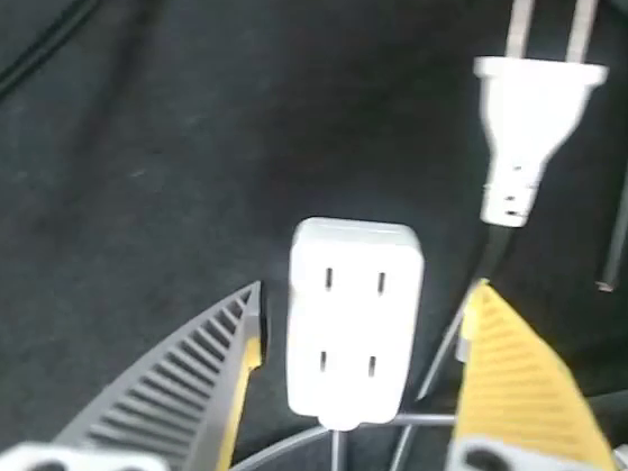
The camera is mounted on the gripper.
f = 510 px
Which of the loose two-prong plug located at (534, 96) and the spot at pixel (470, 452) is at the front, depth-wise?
It's the spot at pixel (470, 452).

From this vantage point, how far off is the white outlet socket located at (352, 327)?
Roughly 12.2cm.

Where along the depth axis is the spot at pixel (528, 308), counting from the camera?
13.9cm, roughly.

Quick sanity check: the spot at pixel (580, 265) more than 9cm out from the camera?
yes

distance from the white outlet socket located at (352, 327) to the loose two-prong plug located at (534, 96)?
approx 6.6cm

